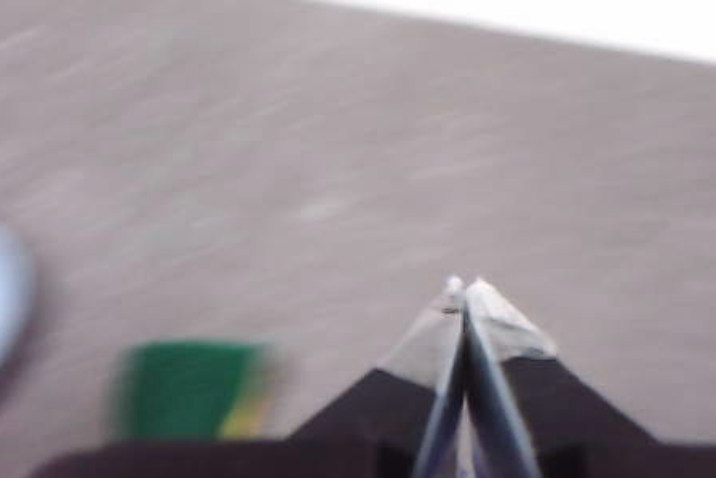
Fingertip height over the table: 0.250 m
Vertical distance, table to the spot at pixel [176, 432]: 0.031 m
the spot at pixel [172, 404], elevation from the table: 0.032 m
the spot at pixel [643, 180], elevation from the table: 0.000 m
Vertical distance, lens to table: 0.351 m
